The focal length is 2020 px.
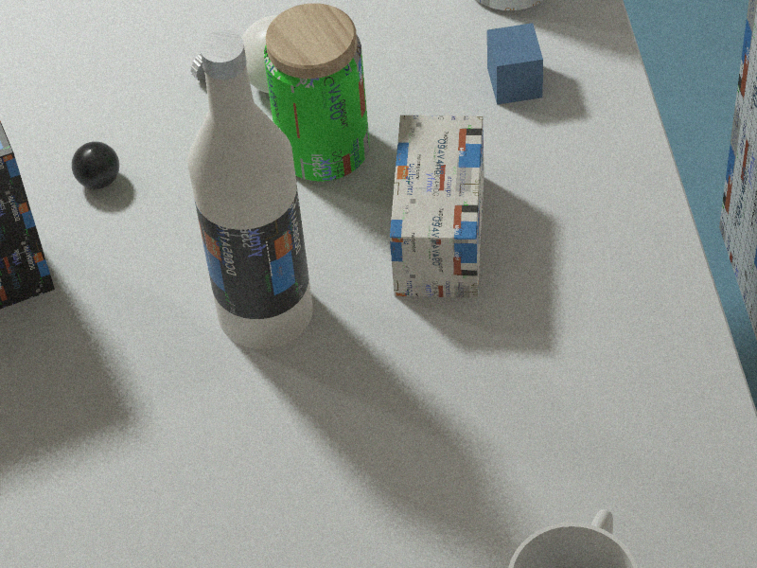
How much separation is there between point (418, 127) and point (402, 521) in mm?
326

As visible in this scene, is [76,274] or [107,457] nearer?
[107,457]

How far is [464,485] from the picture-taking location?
58.82 inches

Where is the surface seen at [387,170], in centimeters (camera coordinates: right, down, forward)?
(0.7, -9.4, 168.2)

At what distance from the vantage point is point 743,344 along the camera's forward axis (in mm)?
2642

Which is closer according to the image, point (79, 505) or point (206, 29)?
point (79, 505)

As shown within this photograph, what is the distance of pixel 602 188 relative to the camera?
1.658 metres

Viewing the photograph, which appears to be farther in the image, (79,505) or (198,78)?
(198,78)

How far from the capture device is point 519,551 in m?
1.328

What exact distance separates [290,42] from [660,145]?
32.9 cm

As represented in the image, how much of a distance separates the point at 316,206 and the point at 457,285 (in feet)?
0.498

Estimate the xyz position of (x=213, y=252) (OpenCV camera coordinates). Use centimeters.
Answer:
(-12.3, -2.4, 149.8)

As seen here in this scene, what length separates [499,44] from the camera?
1.697m

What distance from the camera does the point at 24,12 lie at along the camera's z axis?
1817 mm

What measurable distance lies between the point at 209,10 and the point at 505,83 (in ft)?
0.950

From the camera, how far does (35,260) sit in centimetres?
158.8

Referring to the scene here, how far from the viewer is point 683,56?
2.956 metres
